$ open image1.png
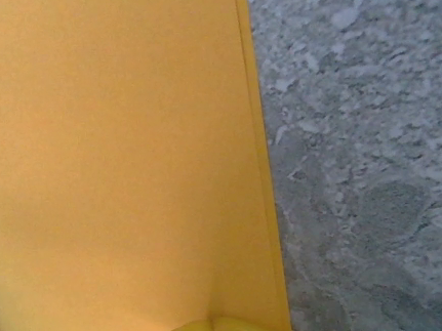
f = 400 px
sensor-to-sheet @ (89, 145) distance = 8.7 cm
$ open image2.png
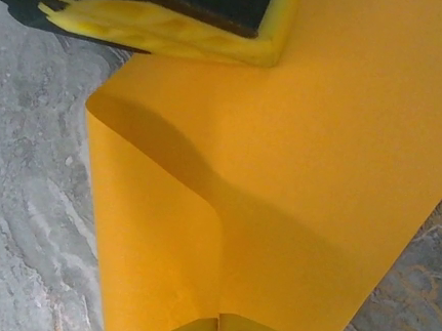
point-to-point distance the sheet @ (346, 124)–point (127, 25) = 6.0 cm
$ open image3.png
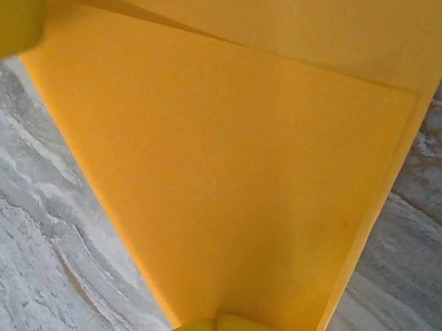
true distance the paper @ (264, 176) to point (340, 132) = 1.6 cm
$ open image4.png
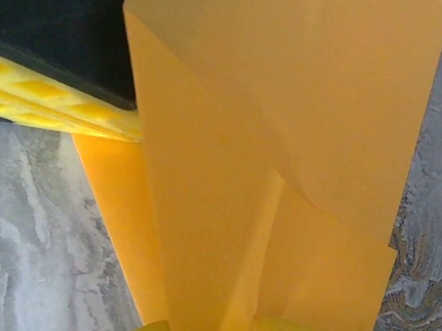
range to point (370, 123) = 10.7 cm
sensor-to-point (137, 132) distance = 9.4 cm
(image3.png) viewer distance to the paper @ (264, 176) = 7.8 cm
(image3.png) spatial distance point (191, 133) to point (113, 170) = 2.2 cm
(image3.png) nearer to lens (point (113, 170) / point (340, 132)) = Point (340, 132)
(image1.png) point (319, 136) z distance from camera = 6.9 cm
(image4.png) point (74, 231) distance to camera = 10.5 cm
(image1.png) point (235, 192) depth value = 7.8 cm
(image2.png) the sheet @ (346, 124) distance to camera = 10.8 cm
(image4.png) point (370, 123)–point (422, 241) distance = 3.8 cm
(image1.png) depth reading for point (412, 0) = 5.8 cm
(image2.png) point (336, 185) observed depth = 10.5 cm
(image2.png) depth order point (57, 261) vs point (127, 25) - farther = Point (57, 261)
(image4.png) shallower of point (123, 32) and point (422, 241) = Point (123, 32)
